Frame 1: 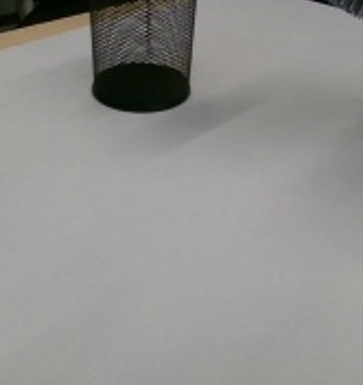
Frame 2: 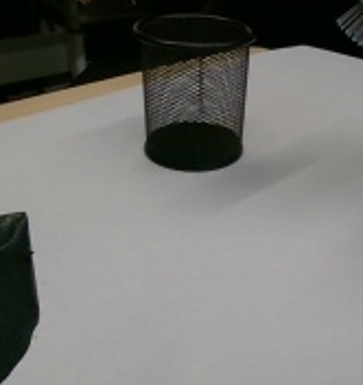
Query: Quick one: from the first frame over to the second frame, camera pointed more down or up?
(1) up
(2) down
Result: 1
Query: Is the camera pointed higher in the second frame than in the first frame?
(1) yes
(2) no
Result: 1
